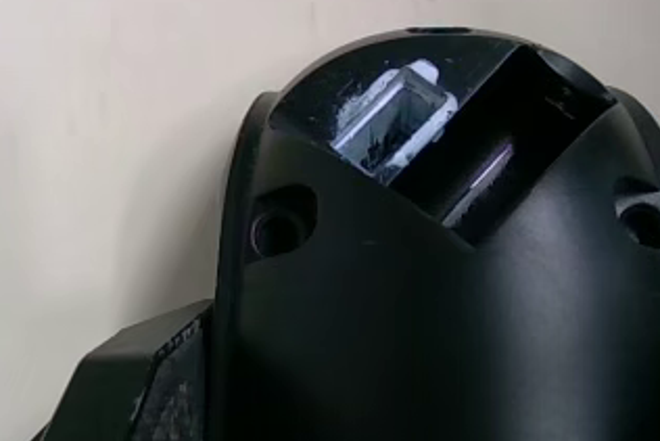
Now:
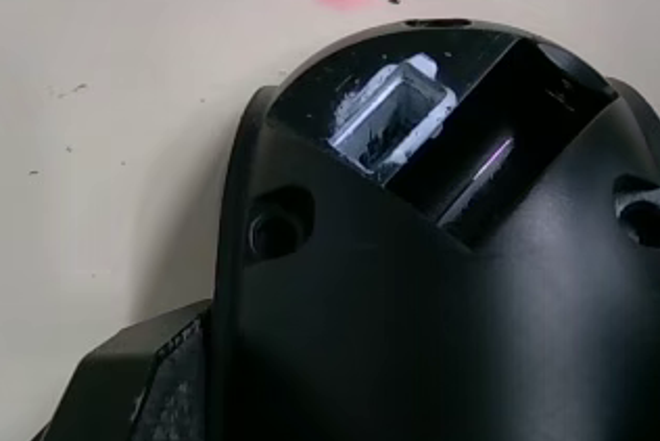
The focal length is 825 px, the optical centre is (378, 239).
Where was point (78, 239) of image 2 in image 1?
[77, 245]
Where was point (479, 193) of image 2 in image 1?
moved
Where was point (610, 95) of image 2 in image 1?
on the gripper
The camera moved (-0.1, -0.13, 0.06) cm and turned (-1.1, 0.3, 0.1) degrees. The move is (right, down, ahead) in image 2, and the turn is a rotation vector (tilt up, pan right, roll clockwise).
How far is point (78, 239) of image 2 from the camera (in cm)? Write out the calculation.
Match in image 1: (77, 245)
Lens distortion: small
Without the rotation = (77, 245) rotated by (1.1, -0.3, -0.1) degrees = (72, 230)
Shift in y = 230 - 239 = -9 px, too small to triangulate
Depth by eye ≈ 11.2 cm
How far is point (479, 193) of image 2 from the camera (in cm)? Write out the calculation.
Match in image 1: it moved, so can't triangulate
Depth by eye ≈ 9.2 cm
